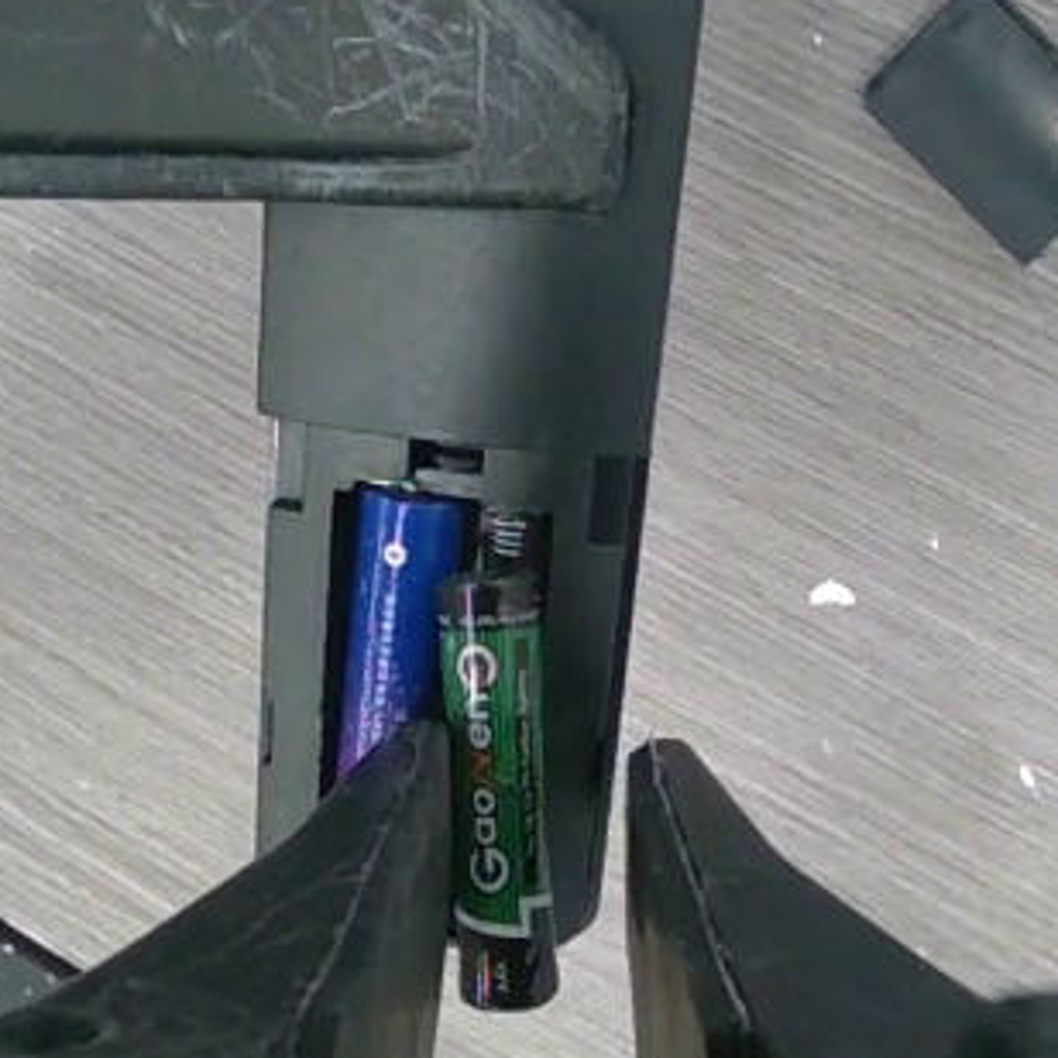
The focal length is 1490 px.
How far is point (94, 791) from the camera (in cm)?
40.2
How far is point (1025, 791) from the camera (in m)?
0.362
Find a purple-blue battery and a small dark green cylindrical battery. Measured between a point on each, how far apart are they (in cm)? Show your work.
Purple-blue battery: at (407, 520), depth ≈ 14.2 cm
Small dark green cylindrical battery: at (486, 602), depth ≈ 14.2 cm
Gap in the image plane ≈ 1.1 cm
Depth gap = 14.2 − 14.2 = 0.0 cm
Total distance = √(gap in the image plane² + depth gap²) = √(1.1² + 0.0²) = 1.1 cm
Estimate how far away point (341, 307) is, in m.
0.138
